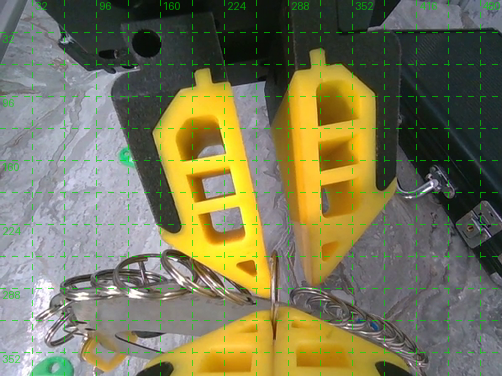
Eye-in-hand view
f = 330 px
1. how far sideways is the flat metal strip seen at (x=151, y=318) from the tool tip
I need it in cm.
left 4.3
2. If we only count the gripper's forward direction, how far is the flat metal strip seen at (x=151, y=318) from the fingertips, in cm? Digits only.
1.7
